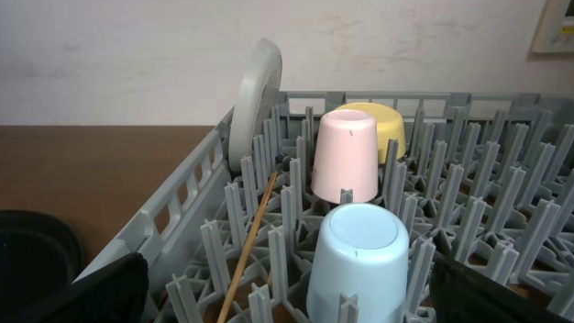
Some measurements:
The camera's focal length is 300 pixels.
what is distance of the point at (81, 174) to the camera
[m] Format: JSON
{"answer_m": 0.495}
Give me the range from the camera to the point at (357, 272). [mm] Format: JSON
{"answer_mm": 180}
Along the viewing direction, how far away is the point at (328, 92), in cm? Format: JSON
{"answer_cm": 48.8}
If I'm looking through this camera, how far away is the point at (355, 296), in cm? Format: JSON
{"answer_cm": 16.9}
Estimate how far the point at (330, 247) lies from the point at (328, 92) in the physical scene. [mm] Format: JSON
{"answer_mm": 346}
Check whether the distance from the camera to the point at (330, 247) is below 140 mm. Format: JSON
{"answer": false}
